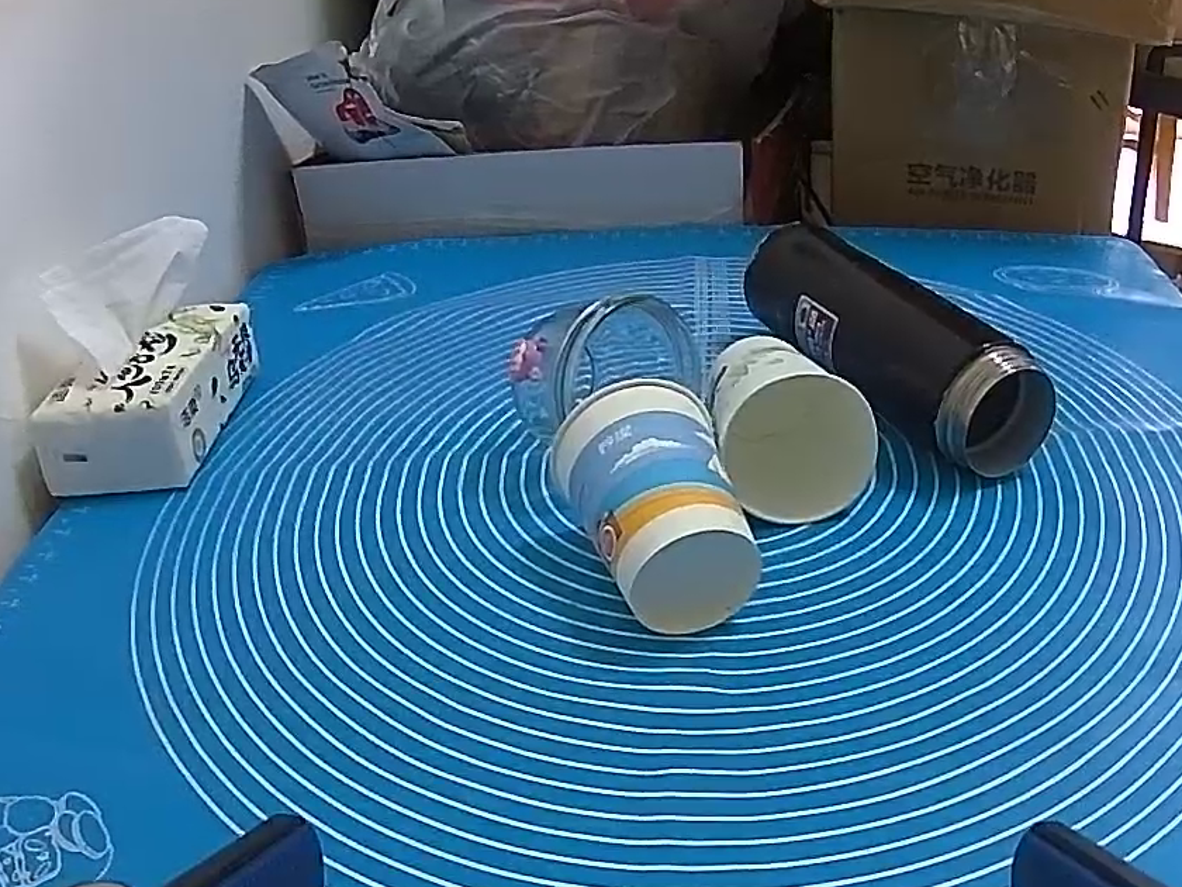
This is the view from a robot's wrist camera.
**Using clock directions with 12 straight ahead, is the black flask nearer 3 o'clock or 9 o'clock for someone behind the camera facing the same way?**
3 o'clock

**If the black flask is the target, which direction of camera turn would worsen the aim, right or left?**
left

